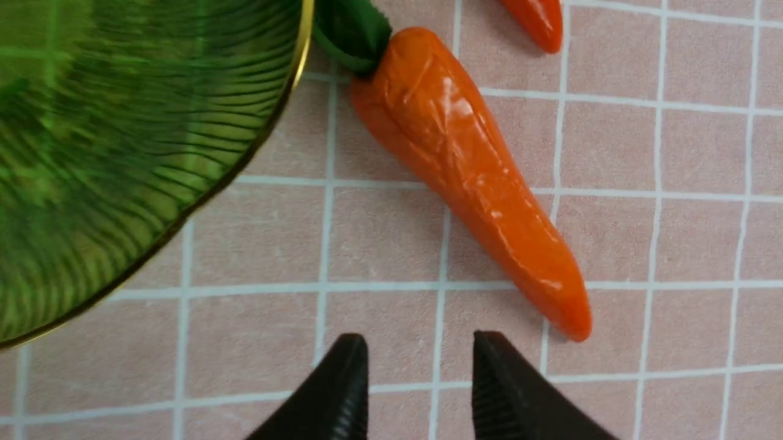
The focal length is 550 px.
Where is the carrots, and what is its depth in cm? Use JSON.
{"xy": [477, 178], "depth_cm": 19.1}
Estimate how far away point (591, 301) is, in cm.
24.2
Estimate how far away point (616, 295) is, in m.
0.246
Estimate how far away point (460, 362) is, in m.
0.226
